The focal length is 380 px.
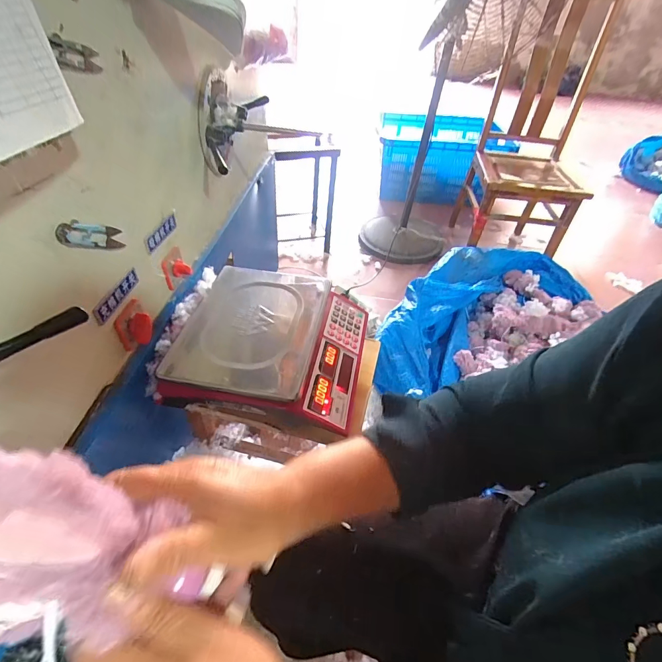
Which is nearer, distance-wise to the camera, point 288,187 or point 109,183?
point 109,183

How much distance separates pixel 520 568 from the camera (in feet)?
0.744

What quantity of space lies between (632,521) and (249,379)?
0.475 metres

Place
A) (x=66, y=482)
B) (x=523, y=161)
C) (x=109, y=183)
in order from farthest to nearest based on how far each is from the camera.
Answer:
(x=523, y=161)
(x=109, y=183)
(x=66, y=482)

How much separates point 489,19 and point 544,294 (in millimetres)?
1043

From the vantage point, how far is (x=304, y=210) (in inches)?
70.74

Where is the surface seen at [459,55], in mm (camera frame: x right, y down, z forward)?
(479, -1026, 1400)

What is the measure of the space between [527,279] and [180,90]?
1512mm

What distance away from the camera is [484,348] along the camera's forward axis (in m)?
1.315

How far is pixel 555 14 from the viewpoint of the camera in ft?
4.734

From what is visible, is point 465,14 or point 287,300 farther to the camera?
point 465,14

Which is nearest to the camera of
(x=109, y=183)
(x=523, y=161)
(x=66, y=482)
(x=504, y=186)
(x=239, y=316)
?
(x=66, y=482)

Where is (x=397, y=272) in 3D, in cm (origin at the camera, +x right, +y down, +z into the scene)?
(29.8, -26.3, 168.7)

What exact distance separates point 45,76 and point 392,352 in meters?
1.003

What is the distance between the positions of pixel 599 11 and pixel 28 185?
7.150ft

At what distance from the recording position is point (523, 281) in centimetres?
163.2

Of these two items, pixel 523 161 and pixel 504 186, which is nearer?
pixel 504 186

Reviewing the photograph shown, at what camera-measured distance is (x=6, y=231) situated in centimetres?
35.4

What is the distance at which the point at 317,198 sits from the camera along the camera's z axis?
1725 millimetres

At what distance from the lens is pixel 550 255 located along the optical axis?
1687 mm

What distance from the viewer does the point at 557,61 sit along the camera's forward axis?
1653mm

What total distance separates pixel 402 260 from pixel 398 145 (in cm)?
68.5

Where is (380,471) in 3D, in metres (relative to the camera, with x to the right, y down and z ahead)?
(0.038, 0.109, 0.292)
